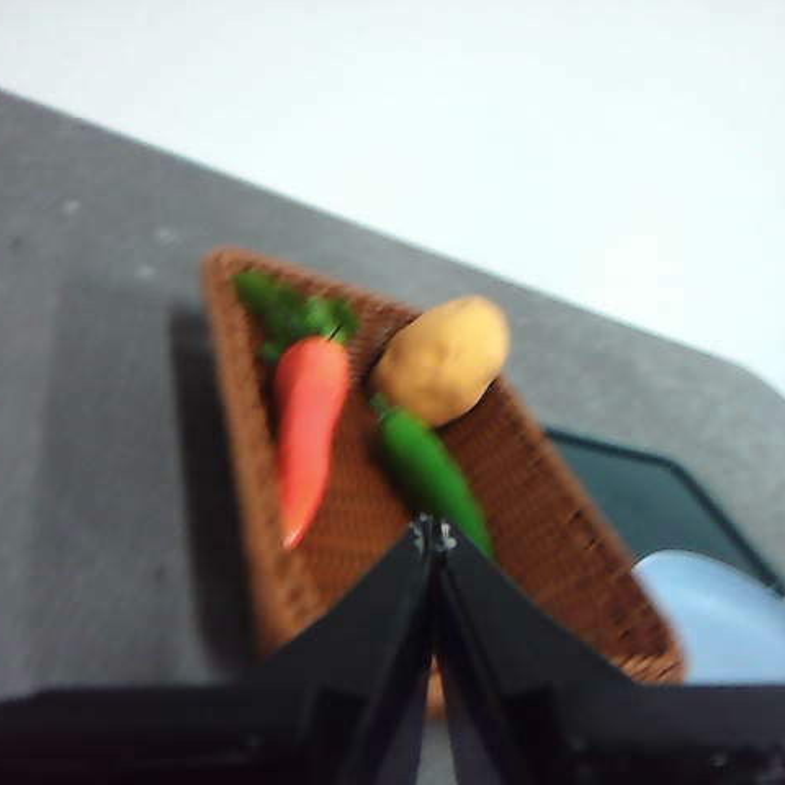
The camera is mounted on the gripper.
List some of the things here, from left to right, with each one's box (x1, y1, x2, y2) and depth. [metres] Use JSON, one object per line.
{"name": "brown tray", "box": [203, 249, 684, 682], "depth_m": 0.385}
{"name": "red chili pepper", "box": [234, 271, 358, 548], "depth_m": 0.431}
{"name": "yellow potato", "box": [371, 296, 510, 427], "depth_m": 0.436}

